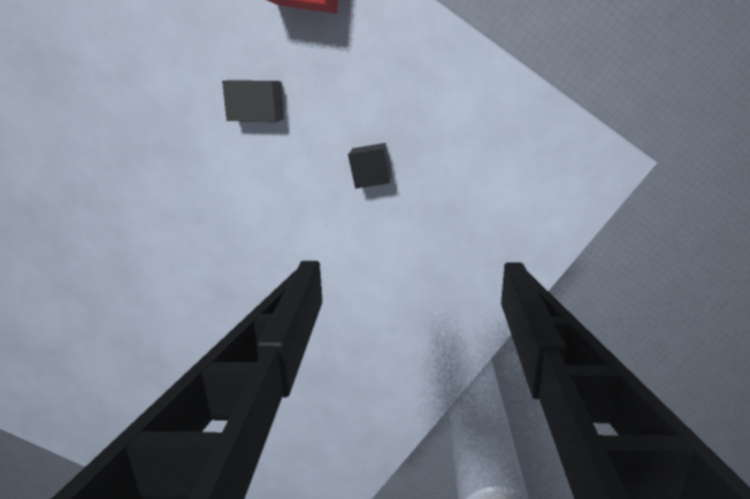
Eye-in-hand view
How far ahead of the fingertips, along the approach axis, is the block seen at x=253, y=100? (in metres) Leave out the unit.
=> 0.266
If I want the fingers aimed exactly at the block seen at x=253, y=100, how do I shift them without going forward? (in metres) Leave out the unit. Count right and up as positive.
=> [-0.143, +0.026]
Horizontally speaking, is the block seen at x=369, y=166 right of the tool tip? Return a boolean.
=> False
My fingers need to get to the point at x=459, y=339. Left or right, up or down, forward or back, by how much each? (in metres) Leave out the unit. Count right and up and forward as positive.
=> [+0.052, -0.241, +0.279]
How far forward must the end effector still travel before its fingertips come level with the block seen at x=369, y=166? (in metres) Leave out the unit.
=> 0.255
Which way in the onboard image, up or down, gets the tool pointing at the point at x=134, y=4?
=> up
